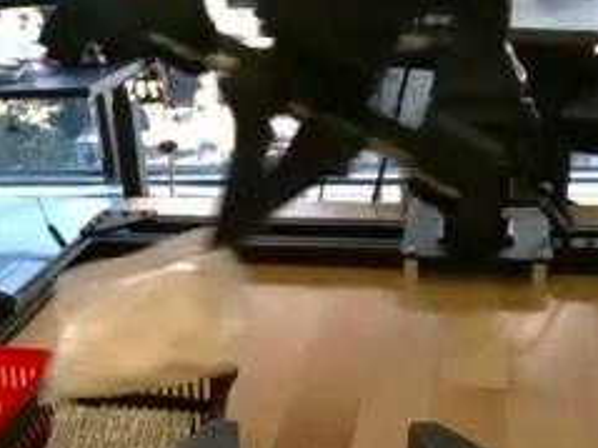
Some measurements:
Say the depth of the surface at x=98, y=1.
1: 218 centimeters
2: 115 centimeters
1

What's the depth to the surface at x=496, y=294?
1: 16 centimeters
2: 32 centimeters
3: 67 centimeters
3

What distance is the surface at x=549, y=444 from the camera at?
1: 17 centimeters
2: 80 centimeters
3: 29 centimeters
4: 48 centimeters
4

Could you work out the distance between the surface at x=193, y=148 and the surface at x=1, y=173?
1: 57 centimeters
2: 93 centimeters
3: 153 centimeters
2

